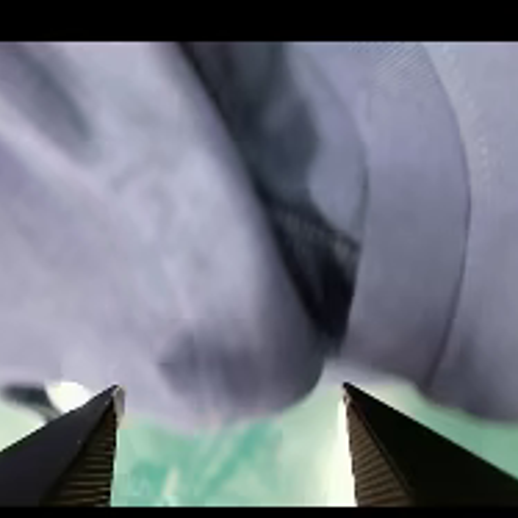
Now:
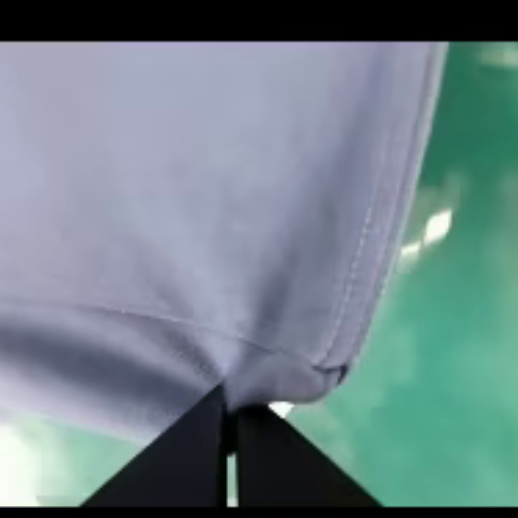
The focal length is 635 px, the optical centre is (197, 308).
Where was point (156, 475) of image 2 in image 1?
on the gripper
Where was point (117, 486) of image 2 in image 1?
on the gripper
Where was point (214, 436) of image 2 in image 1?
on the gripper
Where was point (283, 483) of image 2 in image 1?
on the gripper
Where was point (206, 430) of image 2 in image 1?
on the gripper
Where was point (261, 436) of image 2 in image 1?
on the gripper
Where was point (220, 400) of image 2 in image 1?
on the gripper
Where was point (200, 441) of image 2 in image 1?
on the gripper
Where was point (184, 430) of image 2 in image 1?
on the gripper
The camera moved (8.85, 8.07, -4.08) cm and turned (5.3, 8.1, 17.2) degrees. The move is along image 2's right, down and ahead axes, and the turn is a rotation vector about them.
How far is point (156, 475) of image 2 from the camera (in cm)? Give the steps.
Same point in image 1: it moves with the camera, so can't triangulate
Estimated depth ≈ 11.4 cm
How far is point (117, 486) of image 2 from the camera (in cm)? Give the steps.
Same point in image 1: it moves with the camera, so can't triangulate
Estimated depth ≈ 11.0 cm
